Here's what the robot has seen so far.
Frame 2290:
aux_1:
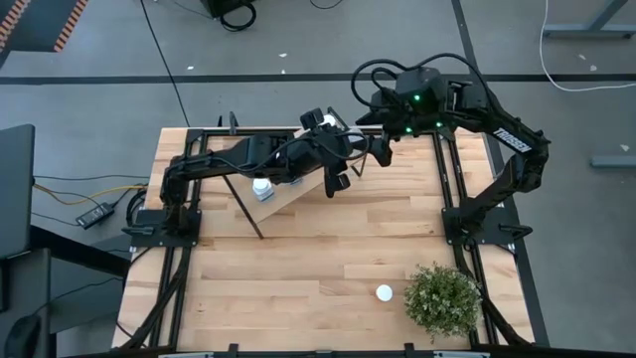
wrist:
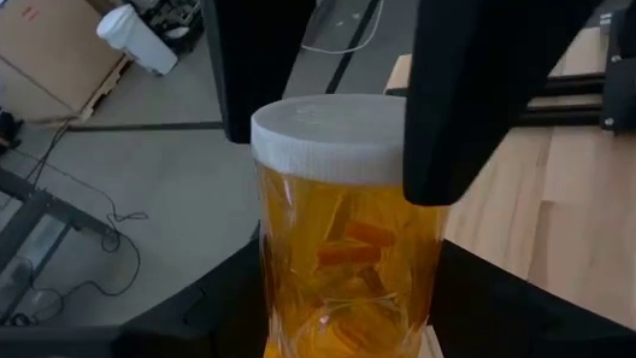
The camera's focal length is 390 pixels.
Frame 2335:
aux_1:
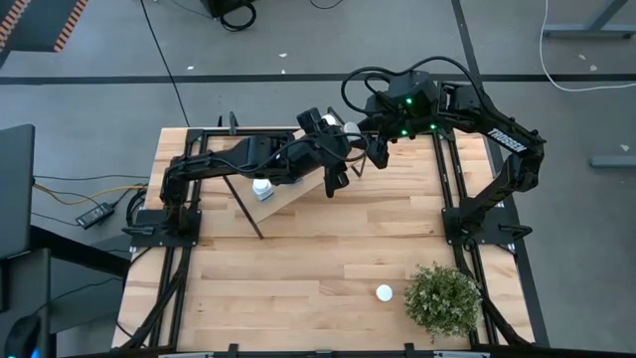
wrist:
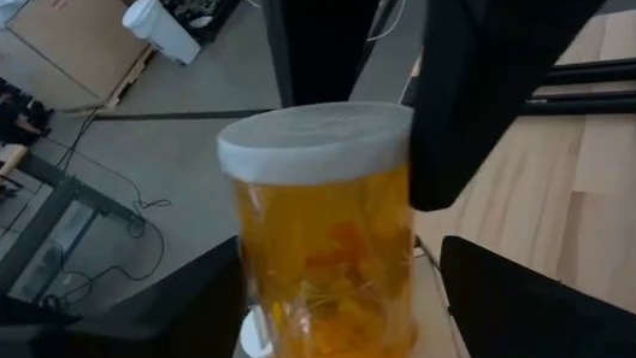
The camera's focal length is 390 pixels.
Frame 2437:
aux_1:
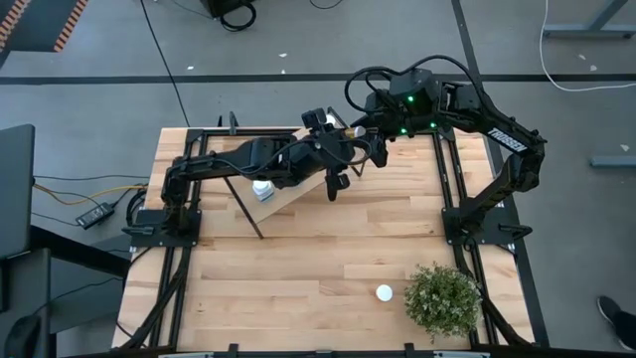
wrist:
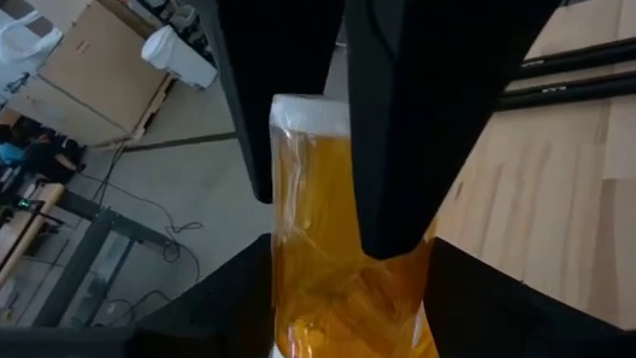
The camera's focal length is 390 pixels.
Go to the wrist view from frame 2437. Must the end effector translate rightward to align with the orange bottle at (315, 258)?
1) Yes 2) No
2
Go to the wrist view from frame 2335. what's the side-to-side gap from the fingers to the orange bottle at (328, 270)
left by 0.8 centimeters
